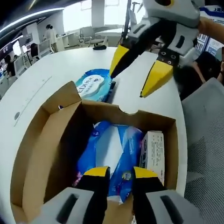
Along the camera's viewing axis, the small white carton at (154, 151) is 0.122 meters out.
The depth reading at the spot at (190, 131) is 0.216 meters.
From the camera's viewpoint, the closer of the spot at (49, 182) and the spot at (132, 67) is the spot at (49, 182).
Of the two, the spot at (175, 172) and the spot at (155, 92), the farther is the spot at (155, 92).
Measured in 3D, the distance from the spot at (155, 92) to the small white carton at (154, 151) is 0.229 meters.
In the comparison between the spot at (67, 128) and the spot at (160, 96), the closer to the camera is the spot at (67, 128).
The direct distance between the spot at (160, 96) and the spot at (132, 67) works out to 0.200 meters.
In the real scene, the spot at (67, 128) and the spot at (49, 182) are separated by 0.081 meters, point to point.
